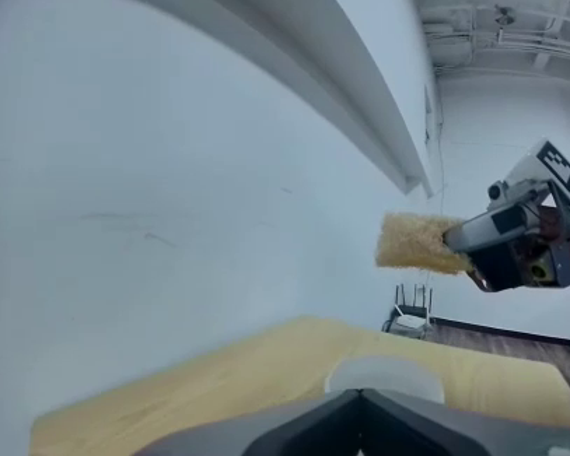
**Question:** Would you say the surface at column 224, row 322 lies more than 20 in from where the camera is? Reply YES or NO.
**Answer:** NO

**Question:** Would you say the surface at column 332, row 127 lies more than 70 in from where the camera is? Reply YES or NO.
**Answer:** NO

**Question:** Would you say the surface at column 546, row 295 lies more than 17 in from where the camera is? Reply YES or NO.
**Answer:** YES

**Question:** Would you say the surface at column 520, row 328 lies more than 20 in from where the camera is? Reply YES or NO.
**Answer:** YES

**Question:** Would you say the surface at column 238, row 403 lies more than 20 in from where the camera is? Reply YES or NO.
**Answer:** NO

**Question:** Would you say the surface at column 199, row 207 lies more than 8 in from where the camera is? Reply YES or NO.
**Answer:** YES

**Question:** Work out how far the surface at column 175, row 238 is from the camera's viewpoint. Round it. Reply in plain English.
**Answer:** The depth is 14 in.

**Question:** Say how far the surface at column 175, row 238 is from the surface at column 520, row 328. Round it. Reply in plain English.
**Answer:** Straight line: 109 in.

